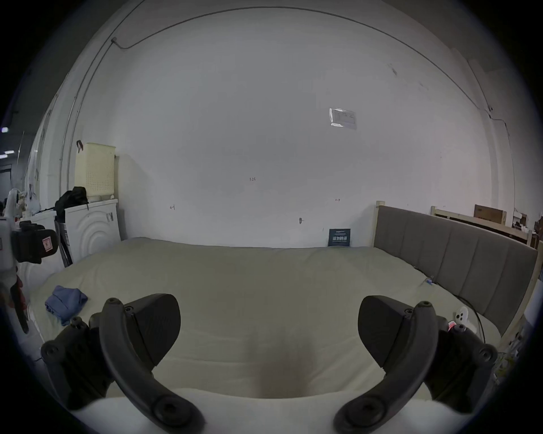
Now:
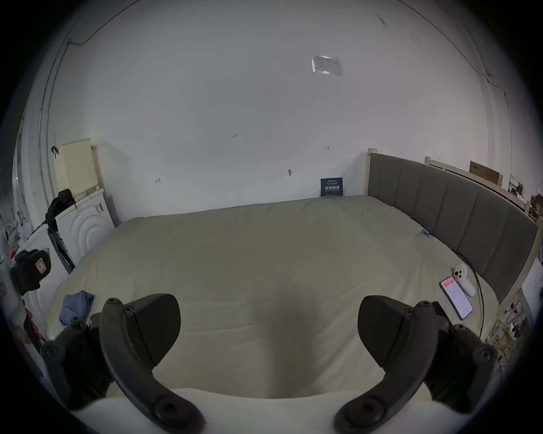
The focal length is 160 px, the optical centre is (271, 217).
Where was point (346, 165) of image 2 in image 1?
[354, 217]
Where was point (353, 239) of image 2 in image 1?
[357, 289]
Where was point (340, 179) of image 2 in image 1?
[348, 230]
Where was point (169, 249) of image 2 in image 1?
[172, 275]
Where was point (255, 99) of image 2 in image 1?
[275, 146]
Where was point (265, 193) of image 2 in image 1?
[273, 238]
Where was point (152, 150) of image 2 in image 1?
[172, 176]
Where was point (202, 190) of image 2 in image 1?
[213, 225]
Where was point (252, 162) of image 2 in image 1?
[265, 206]
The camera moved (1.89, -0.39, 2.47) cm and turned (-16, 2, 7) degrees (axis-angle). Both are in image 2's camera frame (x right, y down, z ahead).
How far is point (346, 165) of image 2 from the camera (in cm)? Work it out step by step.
In image 1: (354, 217)
Lens distortion: too large to triangulate
Depth by eye ≈ 105.4 cm
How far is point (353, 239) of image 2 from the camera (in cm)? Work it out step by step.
In image 1: (357, 289)
Lens distortion: too large to triangulate
Depth by eye ≈ 58.2 cm
